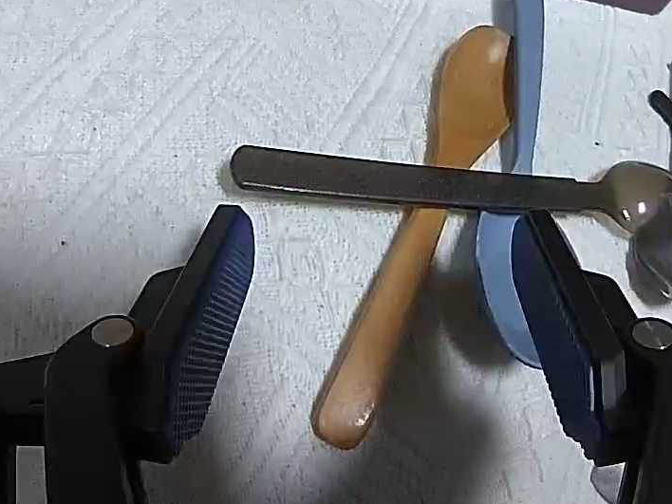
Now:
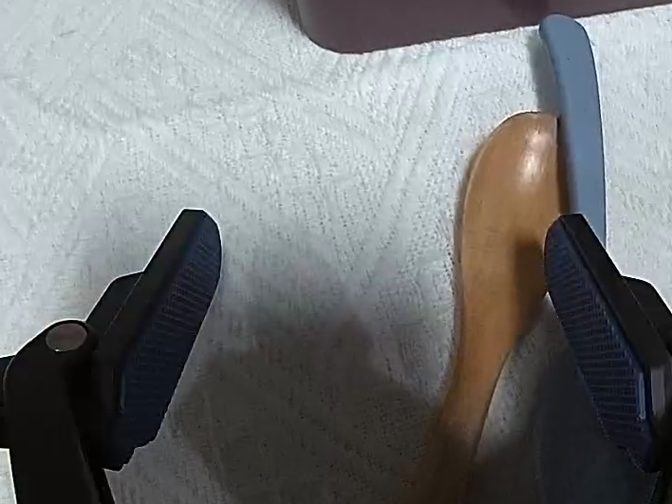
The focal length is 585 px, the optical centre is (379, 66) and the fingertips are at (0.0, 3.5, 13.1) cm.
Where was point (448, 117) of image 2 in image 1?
[432, 18]
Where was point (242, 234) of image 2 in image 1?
[273, 53]
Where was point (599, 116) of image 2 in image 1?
[541, 47]
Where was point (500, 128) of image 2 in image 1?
[471, 32]
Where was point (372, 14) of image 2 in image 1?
out of view
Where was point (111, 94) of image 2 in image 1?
out of view
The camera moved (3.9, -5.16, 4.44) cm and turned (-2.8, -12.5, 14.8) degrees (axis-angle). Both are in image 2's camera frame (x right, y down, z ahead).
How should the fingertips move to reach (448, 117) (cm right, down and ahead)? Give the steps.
Same point in image 1: (432, 18)
Lens distortion: small
Corrected for the turn = (432, 18) rotated by (2.8, 12.5, -14.8) degrees = (546, -43)
Shift in y = -43 - 117 = -160 px
Pixels from centre = -43 - 66 = -109 px
Depth = (focal length * move down - pixels from centre * move ahead) / shift = (585 * (-5.16) - (-109) * 4.44) / (-160) = (-3018.6 - (-483.96)) / (-160) = -2534.64 / (-160) = 15.8 cm
Right of the camera = (x - centre x) * depth / focal length = (448 - 379) * 15.8 / 585 = 1.9 cm
Down from the camera = (y - centre y) * depth / focal length = (117 - 66) * 15.8 / 585 = 1.4 cm
Offset = (right, down, depth) - fingertips = (1.9, 1.4, 15.8) - (0.0, 3.5, 13.1) = (1.9, -2.1, 2.7) cm
Between the fingers? no
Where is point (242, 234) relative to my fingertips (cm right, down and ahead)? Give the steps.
Same point in image 1: (273, 53)
Lens distortion: small
Corrected for the turn = (273, 53) rotated by (2.8, 12.5, -14.8) degrees = (397, 36)
Shift in y = 36 - 234 = -198 px
Pixels from centre = 36 - 66 = -30 px
Depth = (focal length * move down - pixels from centre * move ahead) / shift = (585 * (-5.16) - (-30) * 4.44) / (-198) = (-3018.6 - (-133.2)) / (-198) = -2885.4 / (-198) = 14.6 cm
Right of the camera: about -3.6 cm
Down from the camera: about 4.4 cm
Offset = (right, down, depth) - fingertips = (-3.6, 4.4, 14.6) - (0.0, 3.5, 13.1) = (-3.6, 0.9, 1.5) cm
Between the fingers? maybe
